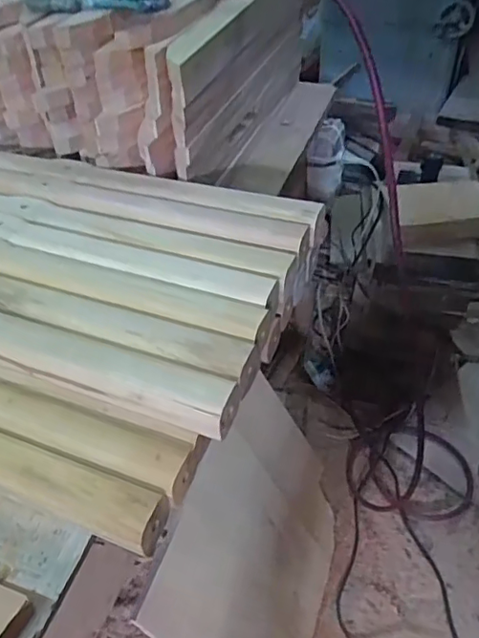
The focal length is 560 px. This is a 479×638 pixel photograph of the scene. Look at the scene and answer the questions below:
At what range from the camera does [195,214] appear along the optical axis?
2.208ft

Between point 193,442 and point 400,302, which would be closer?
point 193,442

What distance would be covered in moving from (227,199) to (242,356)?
0.839ft

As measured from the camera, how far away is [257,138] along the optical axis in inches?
39.32

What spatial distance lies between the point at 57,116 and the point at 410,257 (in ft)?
2.643

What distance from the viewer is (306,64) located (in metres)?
2.305

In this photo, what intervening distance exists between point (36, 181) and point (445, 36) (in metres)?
1.829

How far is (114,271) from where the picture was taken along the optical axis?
0.607 meters

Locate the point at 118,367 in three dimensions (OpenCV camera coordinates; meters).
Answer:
(-0.111, 0.044, 0.502)

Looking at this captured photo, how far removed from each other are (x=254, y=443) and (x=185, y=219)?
0.507 metres

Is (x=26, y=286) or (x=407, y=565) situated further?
(x=407, y=565)

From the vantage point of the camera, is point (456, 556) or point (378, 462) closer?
point (456, 556)

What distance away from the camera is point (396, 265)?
1.309 m

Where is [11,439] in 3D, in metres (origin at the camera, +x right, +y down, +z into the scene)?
(-0.212, 0.113, 0.509)

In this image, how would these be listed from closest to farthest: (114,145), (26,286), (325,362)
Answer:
1. (26,286)
2. (114,145)
3. (325,362)

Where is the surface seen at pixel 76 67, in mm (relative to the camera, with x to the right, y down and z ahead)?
(-215, -333, 727)

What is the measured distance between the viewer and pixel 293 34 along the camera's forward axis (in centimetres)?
113.5

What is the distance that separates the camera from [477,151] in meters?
1.980

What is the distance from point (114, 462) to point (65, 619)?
246 mm

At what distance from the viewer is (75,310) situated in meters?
0.562

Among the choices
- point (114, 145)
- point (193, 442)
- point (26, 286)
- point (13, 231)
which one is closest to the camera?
point (193, 442)

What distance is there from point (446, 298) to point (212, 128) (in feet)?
2.624

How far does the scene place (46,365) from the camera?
52.5cm
